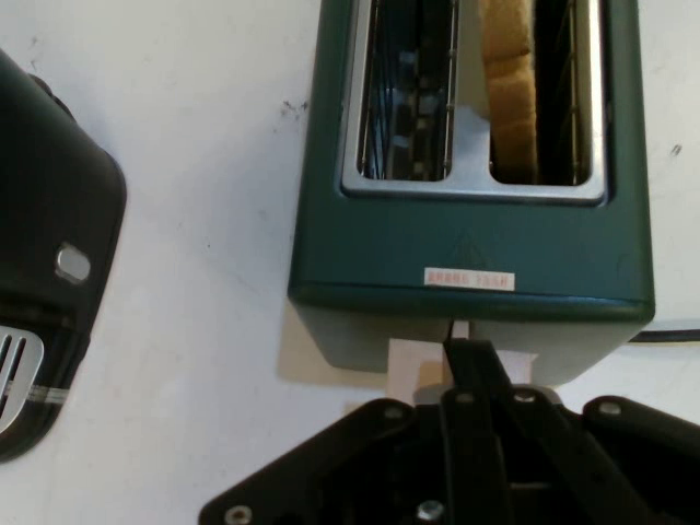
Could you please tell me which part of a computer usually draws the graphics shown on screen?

The graphics processor (GPU).

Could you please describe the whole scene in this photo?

A dark green two-slot toaster with a slice of bread in one slot sits on a white surface, seen from above. A black gripper reaches in from the bottom edge, towards the near end of the toaster. On the left, part of a black object with a silver slotted piece is visible.

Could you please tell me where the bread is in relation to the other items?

The bread is in the right-hand slot of the toaster.

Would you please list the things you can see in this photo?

I can see a green toaster, a slice of bread, a black gripper, a black object with a silver slotted part, a dark cable and a white surface.

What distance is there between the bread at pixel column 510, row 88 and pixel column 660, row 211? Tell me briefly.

Roughly 207 mm in a straight line.

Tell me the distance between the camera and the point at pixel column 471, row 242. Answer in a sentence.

It's about 229 mm away.

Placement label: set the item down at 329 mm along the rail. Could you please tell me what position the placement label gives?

The label gives a position of 329 mm along the rail.

